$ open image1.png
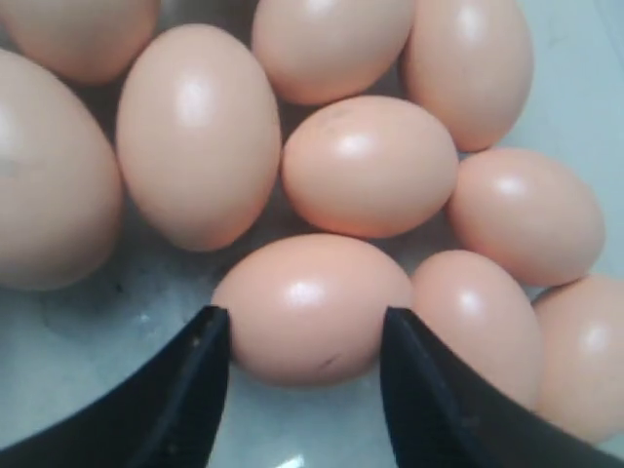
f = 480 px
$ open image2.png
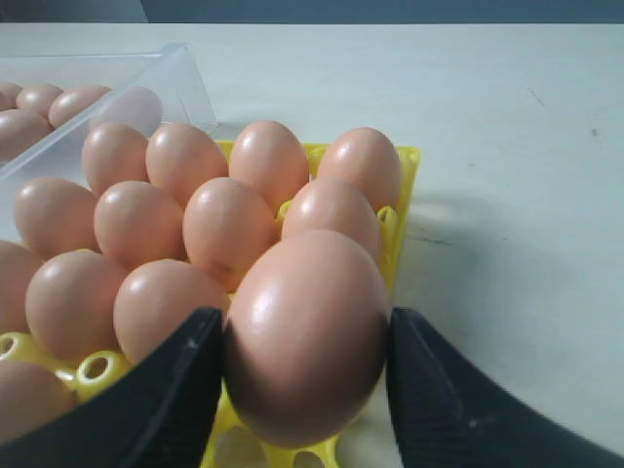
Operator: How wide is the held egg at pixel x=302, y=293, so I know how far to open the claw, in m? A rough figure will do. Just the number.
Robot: 0.04
